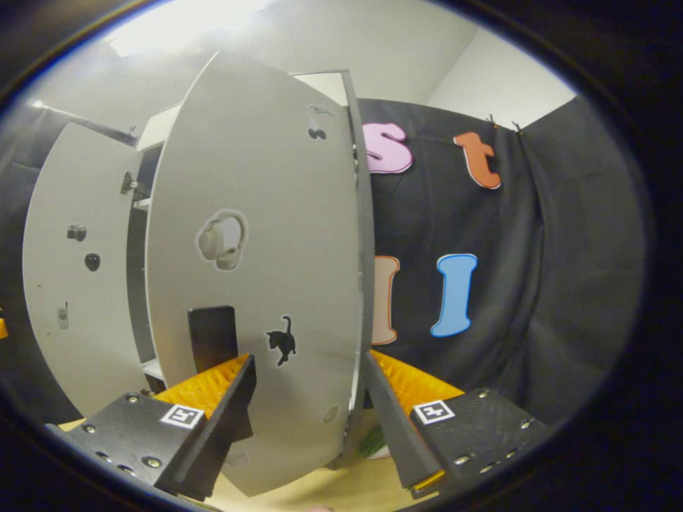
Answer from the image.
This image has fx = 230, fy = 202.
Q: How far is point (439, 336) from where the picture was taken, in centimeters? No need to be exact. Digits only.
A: 69
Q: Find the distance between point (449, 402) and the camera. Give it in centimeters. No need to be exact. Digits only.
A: 7
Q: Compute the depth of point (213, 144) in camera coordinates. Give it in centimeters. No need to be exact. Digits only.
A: 15
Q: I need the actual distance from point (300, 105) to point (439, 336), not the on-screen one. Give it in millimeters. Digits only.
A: 802
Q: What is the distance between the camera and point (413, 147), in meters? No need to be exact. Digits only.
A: 0.68
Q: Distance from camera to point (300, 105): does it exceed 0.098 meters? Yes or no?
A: yes
